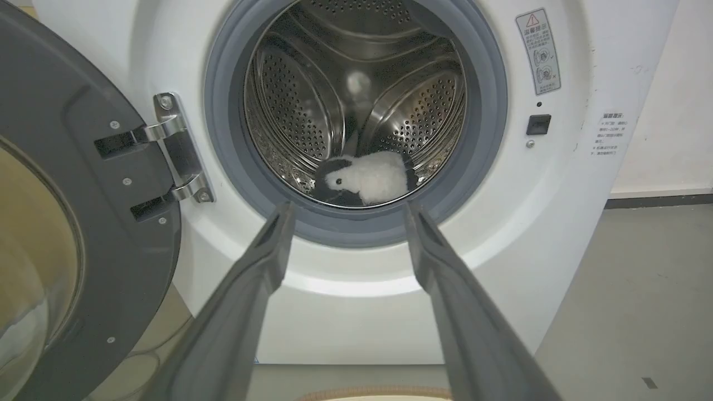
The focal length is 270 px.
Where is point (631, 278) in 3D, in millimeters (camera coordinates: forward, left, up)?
(667, -728, -217)

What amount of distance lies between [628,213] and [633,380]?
64.6cm

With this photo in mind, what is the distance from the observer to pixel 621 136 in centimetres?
27.8

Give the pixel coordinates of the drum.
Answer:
(290, 101)

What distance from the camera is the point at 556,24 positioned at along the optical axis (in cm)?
24.6

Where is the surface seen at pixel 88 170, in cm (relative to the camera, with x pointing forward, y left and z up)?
(25.0, 25.1, 2.4)

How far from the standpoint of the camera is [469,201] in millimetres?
354

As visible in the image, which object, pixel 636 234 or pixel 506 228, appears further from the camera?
pixel 636 234

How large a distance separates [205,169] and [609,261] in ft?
3.288

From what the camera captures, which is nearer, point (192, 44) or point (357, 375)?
point (192, 44)

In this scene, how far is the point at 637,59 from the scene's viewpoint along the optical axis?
241 mm

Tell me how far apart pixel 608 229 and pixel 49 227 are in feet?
4.088

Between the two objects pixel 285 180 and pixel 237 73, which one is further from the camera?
pixel 285 180

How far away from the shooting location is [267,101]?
0.423 metres

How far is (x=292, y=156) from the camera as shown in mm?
492

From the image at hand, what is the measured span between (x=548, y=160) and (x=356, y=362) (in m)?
0.485

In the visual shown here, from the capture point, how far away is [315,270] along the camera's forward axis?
1.414ft

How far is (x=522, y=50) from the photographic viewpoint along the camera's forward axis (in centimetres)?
26.2
